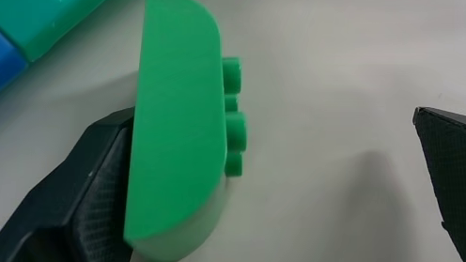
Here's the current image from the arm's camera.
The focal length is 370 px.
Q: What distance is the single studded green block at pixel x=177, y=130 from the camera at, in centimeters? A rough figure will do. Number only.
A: 7
